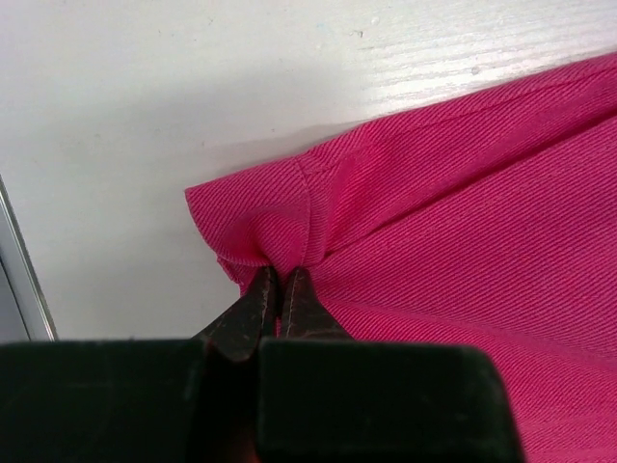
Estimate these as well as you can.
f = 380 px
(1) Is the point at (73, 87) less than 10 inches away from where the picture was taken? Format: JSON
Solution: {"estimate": true}
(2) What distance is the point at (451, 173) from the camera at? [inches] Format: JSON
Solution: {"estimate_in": 5.3}
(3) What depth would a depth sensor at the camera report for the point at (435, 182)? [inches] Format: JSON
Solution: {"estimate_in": 5.4}
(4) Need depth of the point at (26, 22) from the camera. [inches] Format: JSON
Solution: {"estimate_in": 5.4}
